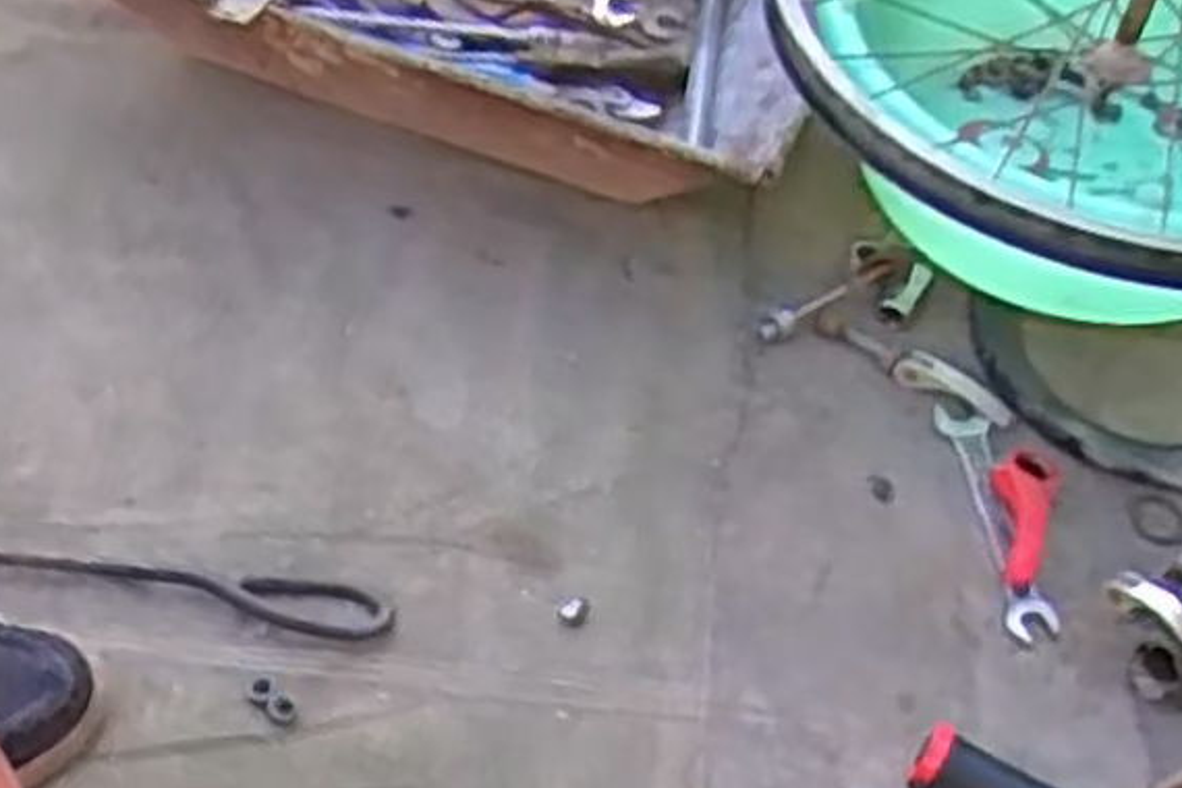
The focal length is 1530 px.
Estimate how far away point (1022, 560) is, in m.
0.814
